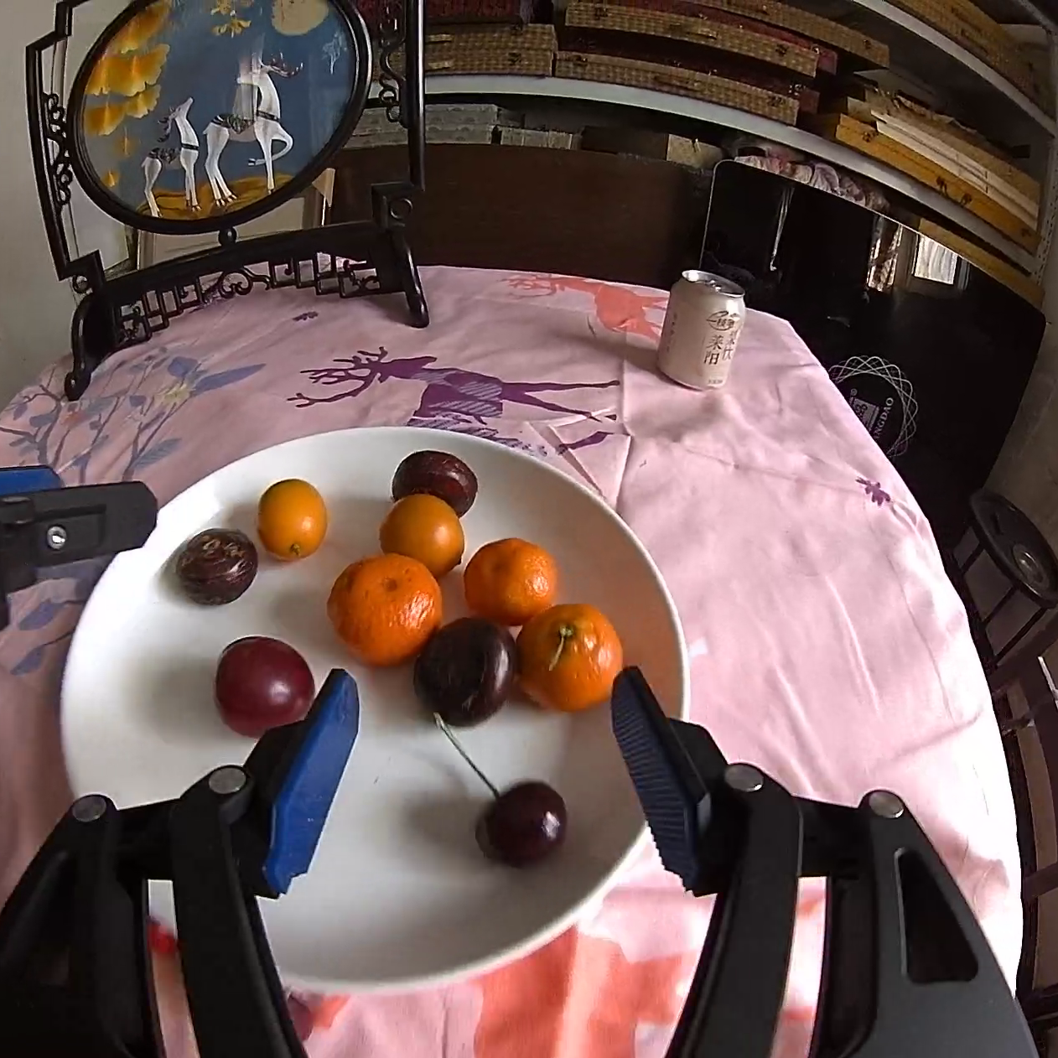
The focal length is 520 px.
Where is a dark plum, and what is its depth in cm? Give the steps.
Location: (464, 675)
Opposite edges: (437, 714), (499, 626)
Apparent size = √((499 − 437)² + (714 − 626)²) = 108 px
Actual size ≈ 3.9 cm
Depth = focal length × actual size ÷ apparent size = 520 × 3.9 ÷ 108 = 18.8 cm
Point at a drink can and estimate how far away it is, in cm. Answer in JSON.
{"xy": [707, 308], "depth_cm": 33.9}
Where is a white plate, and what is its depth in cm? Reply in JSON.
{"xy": [400, 902], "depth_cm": 14.0}
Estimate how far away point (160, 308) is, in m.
0.424
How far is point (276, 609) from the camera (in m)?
0.220
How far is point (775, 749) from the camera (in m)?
0.181
